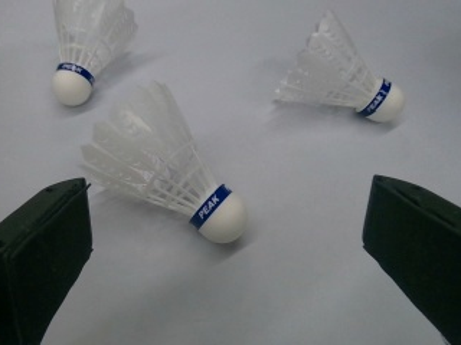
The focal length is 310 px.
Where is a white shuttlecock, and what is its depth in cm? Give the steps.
Pixel: (330, 79)
Edge pixels: (299, 52), (396, 114)
Span in the image = sqrt((396 - 299)^2 + (114 - 52)^2) = 115 px
Actual span: about 7.7 cm
Depth = focal length * actual span / span in the image = 310 * 7.7 / 115 = 20.8 cm
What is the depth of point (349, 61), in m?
0.20
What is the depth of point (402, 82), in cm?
24.2
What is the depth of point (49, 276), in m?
0.07
